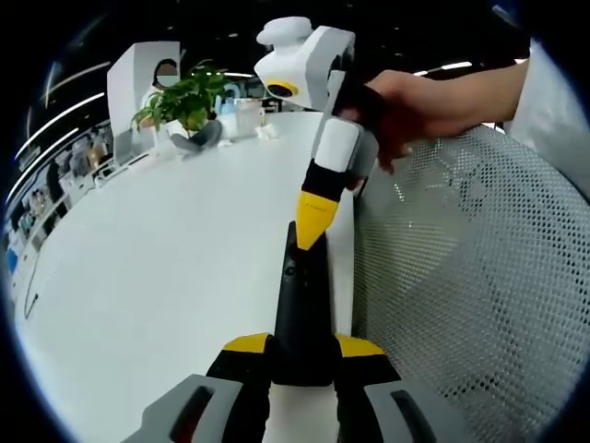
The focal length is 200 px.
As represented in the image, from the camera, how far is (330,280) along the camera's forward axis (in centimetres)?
16.2

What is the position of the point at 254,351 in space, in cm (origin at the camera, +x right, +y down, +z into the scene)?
(-2.5, 5.5, 8.2)

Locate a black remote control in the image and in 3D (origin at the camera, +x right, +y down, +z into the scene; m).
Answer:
(301,315), at (-0.002, 0.049, 0.117)

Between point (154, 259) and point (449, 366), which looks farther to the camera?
point (154, 259)

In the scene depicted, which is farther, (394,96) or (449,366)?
(394,96)

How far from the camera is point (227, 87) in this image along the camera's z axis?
1.486ft

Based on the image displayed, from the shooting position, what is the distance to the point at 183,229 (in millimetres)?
214

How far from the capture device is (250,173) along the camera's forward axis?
1.094ft

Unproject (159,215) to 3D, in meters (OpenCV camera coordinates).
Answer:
(-0.229, -0.036, 0.241)

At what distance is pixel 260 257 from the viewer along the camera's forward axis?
0.589ft

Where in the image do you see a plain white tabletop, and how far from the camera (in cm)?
[167, 257], 17.8 cm

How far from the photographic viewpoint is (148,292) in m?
0.14

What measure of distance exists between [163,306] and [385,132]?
23.5 centimetres

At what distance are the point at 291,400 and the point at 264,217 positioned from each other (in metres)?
0.19

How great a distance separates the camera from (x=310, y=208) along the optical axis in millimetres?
128

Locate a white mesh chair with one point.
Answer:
(462, 277)

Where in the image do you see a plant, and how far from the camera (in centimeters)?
(184, 100), 40.2 centimeters

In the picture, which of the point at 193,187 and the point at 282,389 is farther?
the point at 193,187

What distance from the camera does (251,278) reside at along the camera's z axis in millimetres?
162

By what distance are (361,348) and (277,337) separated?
0.162 ft

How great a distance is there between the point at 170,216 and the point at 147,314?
0.535 feet
